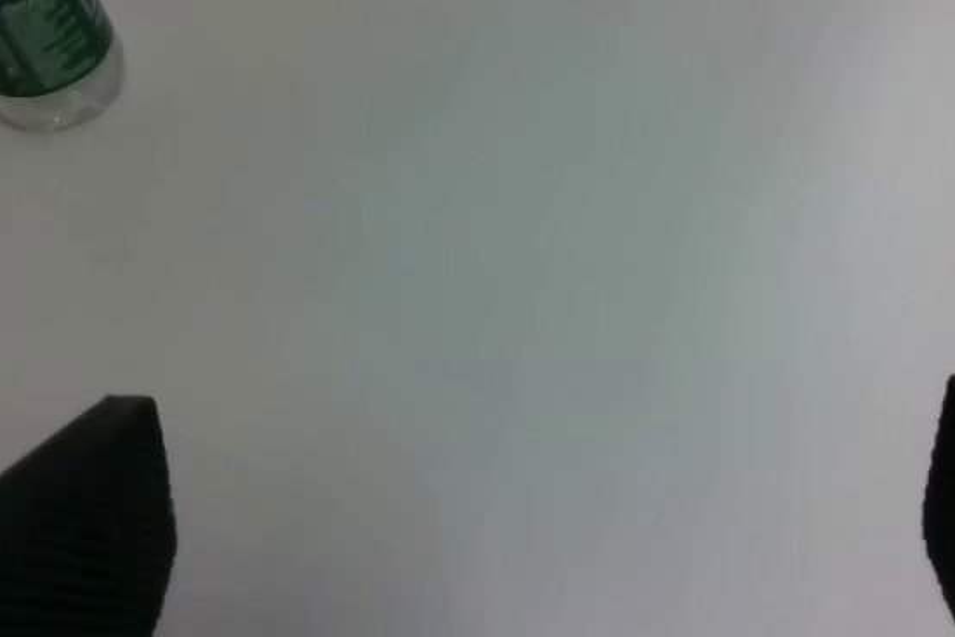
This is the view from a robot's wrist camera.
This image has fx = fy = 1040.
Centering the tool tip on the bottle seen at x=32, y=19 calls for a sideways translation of 16 cm left.
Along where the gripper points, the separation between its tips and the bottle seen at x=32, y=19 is 25 cm.
